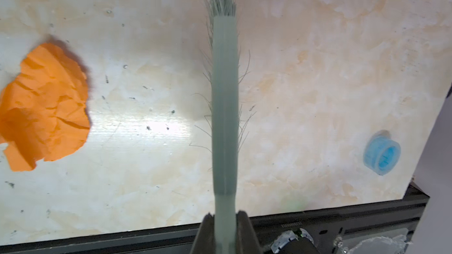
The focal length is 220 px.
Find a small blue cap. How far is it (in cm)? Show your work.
Pixel: (383, 150)
Opposite edges: (372, 169), (391, 140)
Size in pixels = √((391 − 372)² + (169 − 140)²) = 35 px
True size ≈ 4.6 cm
Distance = focal length × true size / size in pixels = 220 × 4.6 / 35 = 28.9 cm
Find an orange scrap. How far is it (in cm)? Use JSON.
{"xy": [37, 116], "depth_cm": 16.3}
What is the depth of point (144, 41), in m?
0.18
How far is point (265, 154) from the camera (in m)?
0.25
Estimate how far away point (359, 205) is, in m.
0.35
